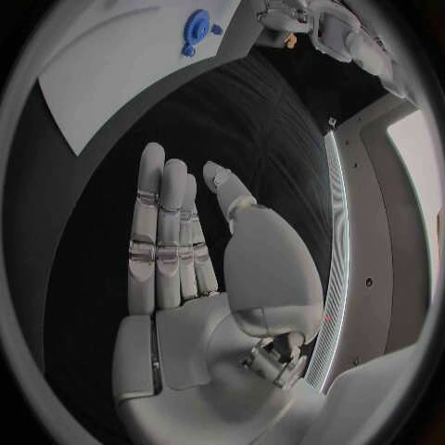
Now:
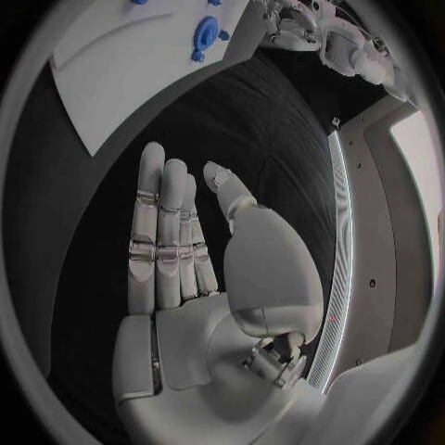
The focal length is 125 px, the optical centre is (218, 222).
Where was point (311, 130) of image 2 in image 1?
[308, 130]
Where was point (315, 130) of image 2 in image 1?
[311, 130]
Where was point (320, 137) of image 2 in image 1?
[316, 137]
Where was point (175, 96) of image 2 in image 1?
[165, 93]
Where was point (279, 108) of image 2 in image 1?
[275, 107]
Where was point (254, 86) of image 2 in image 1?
[250, 86]
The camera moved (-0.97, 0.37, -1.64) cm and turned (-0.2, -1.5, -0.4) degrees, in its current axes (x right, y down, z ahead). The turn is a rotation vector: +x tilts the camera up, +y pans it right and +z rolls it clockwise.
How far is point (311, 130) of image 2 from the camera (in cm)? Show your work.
Match in image 1: (308, 130)
Lens distortion: too large to triangulate
Depth by eye ≈ 133.9 cm
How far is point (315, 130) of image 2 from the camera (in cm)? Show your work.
Match in image 1: (311, 130)
Lens distortion: too large to triangulate
Depth by eye ≈ 141.8 cm
